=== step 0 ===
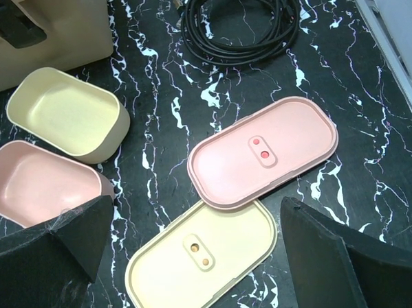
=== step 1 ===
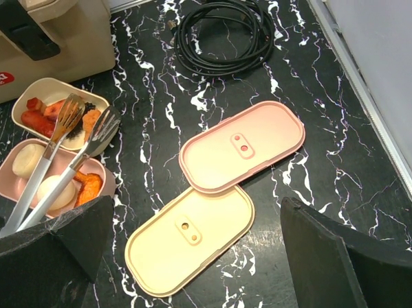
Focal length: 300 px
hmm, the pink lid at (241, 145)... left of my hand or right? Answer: Right.
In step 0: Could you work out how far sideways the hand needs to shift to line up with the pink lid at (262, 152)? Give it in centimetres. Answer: Right 7.6 centimetres.
